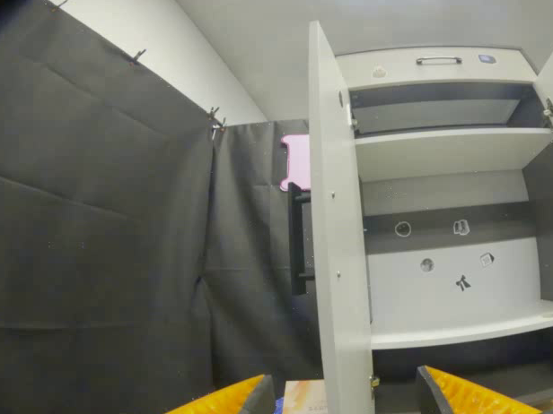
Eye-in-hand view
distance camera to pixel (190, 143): 53 inches.
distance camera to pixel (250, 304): 43 inches.
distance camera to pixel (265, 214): 48 inches.
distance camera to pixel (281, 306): 42 inches.
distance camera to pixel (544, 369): 14 inches.
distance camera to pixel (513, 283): 21 inches.
